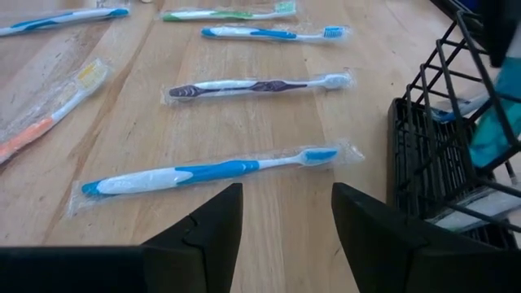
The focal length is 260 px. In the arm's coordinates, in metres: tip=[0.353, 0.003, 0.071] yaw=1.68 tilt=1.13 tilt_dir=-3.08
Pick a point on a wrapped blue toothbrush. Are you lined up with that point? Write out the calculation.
Wrapped blue toothbrush: pixel (212, 172)
Spot straight below the gripper: (266, 261)
Offset right in the image ≈ -0.040 m
Offset up in the image ≈ 0.059 m
Image right, in the arm's axes = (cos(yaw), sin(yaw)) = (cos(1.68), sin(1.68)) = (-0.109, 0.994)
Image up, in the arm's axes = (-sin(yaw), cos(yaw)) = (-0.994, -0.109)
Move = offset right × image right + offset up × image up = -0.040 × (-0.109, 0.994) + 0.059 × (-0.994, -0.109) = (-0.054, -0.046) m
Goal = tip + move = (0.353, 0.003) + (-0.054, -0.046) = (0.299, -0.043) m
Distance to move = √((-0.054)² + (-0.046)²) = 0.071 m
Lined up (within 0.02 m)? 0.071 ≥ 0.02, so no
